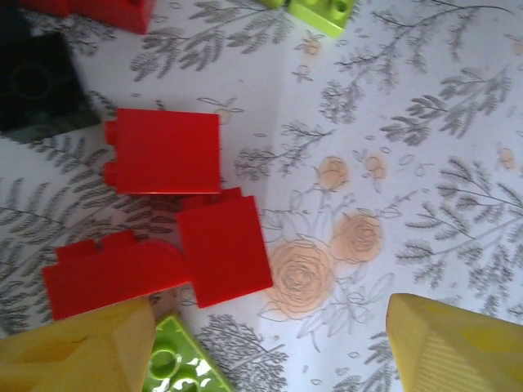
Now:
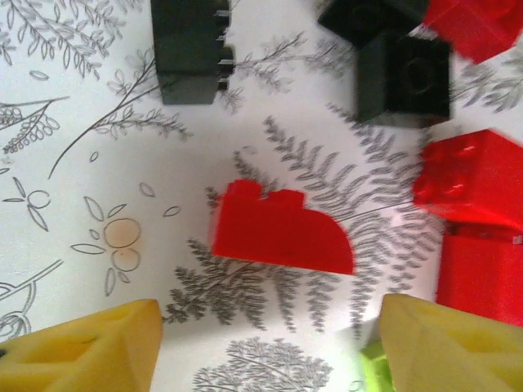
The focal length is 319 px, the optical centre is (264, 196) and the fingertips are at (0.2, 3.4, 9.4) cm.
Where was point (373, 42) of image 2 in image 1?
out of view
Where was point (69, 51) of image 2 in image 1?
out of view
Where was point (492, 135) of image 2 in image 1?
[130, 113]
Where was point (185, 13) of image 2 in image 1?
out of view
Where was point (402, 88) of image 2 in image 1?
[18, 100]
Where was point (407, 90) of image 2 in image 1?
[24, 99]
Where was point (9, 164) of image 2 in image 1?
out of view
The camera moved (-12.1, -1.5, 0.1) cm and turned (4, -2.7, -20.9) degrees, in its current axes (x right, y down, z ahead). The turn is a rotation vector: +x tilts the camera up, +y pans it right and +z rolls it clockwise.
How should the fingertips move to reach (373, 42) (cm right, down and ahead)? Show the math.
Same point in image 1: out of view, so can't triangulate
Depth by eye ≈ 12.4 cm
Right of the camera = (x - centre x) · depth / focal length = (373 - 264) · 12.4 / 319 = 4.2 cm
Down from the camera = (y - centre y) · depth / focal length = (42 - 196) · 12.4 / 319 = -6.0 cm
From the fingertips = (right, down, depth) - fingertips = (4.2, -6.0, 12.4) - (0.2, 3.4, 9.4) = (4.0, -9.4, 3.0) cm
Would the fingertips close on that exact spot? no
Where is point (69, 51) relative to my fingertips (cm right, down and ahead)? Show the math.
Same point in image 1: out of view, so can't triangulate
Depth by eye ≈ 11.5 cm
Right of the camera = (x - centre x) · depth / focal length = (69 - 264) · 11.5 / 319 = -7.0 cm
Down from the camera = (y - centre y) · depth / focal length = (51 - 196) · 11.5 / 319 = -5.2 cm
From the fingertips = (right, down, depth) - fingertips = (-7.0, -5.2, 11.5) - (0.2, 3.4, 9.4) = (-7.2, -8.6, 2.1) cm
Would the fingertips close on that exact spot? no
